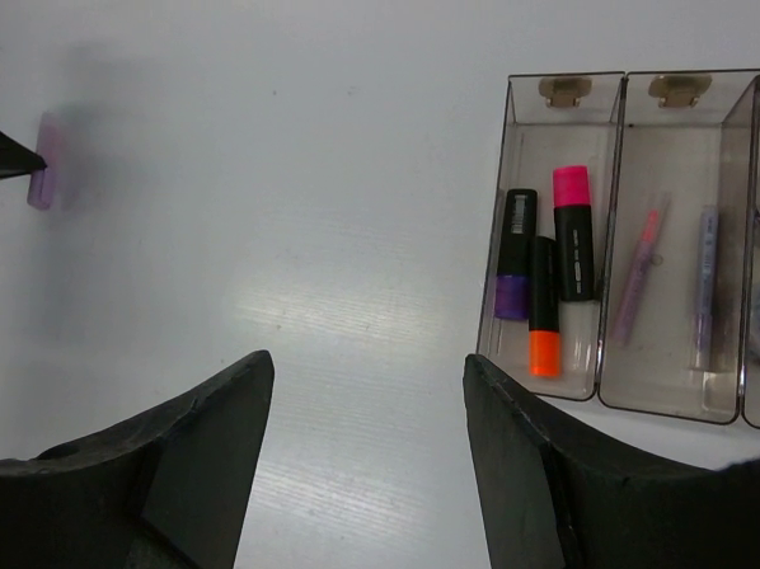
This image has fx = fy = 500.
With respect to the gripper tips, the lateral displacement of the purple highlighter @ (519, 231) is 0.110 meters to the right.
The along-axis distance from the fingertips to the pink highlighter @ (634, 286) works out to 0.164 meters.
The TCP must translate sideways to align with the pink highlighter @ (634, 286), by 0.190 meters to the right.
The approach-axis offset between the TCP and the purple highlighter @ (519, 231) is 0.213 meters.
